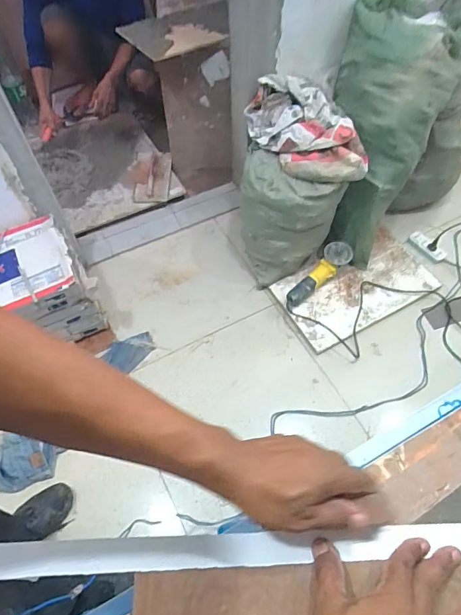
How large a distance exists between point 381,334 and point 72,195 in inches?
53.33

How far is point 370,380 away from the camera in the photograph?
4.338 ft

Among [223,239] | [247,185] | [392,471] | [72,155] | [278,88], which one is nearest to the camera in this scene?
[392,471]

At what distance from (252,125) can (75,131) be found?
1109 millimetres

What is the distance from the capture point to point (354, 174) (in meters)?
1.187

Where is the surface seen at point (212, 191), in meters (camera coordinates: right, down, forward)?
(-0.074, -0.482, 1.711)

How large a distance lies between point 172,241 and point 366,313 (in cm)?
80.6

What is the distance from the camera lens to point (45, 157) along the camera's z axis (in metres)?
1.796

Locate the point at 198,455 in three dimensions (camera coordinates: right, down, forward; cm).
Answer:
(-2.5, 11.7, 31.7)

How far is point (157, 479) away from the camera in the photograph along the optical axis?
1.165 metres

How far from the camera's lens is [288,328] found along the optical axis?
1411mm

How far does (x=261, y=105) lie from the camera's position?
1.287 metres

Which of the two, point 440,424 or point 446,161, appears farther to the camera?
point 446,161

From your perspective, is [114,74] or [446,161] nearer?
[446,161]

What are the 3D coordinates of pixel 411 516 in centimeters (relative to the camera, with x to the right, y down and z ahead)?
(17.9, 20.6, 39.3)

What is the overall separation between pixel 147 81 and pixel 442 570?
1.828m

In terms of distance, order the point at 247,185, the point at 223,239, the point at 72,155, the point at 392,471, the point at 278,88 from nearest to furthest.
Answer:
the point at 392,471 → the point at 278,88 → the point at 247,185 → the point at 223,239 → the point at 72,155

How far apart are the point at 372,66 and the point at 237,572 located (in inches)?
51.99

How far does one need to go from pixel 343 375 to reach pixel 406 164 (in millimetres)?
689

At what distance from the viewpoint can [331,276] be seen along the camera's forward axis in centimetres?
146.4

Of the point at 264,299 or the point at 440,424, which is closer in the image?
the point at 440,424

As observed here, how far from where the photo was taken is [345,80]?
1.267 meters

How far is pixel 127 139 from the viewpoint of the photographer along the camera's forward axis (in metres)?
1.831
